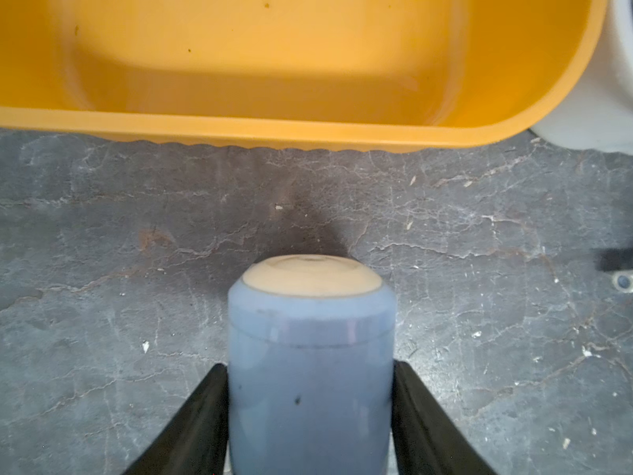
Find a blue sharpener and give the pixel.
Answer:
(310,320)

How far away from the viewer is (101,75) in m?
0.136

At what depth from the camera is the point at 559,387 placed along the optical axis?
17.3 centimetres

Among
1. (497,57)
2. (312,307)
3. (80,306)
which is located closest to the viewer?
(312,307)

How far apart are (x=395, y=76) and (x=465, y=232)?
0.094 metres

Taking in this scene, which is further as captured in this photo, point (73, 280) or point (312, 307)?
point (73, 280)

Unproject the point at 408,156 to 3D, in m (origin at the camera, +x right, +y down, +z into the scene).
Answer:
(0.053, -0.044, 0.155)

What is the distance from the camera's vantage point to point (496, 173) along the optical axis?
0.526ft

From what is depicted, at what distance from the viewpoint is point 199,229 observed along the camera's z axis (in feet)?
0.489

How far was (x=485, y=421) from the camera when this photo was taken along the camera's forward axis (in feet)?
0.559

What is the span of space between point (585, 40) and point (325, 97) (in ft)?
0.336

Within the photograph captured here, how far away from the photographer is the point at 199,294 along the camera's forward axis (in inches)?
5.96

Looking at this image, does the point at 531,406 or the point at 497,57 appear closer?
the point at 497,57

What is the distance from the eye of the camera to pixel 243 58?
14.2 cm

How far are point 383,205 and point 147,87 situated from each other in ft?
0.476

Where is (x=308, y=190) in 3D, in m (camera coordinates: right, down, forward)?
(-0.005, -0.026, 0.152)

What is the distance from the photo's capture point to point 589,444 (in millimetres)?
177

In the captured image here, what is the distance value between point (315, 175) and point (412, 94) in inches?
2.71

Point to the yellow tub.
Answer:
(294, 135)
